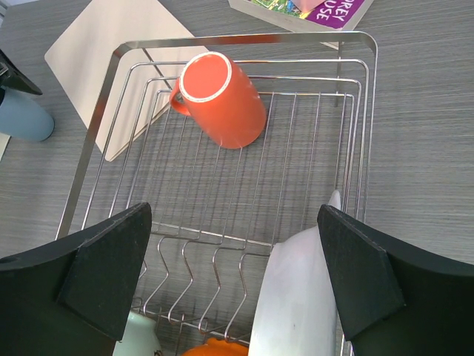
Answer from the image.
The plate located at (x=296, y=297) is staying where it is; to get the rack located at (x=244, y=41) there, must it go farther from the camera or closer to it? closer
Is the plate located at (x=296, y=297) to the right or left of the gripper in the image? right
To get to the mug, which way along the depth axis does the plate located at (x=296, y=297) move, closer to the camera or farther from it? farther
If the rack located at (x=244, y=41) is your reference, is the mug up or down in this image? down
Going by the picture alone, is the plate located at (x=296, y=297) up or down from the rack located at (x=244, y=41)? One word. down
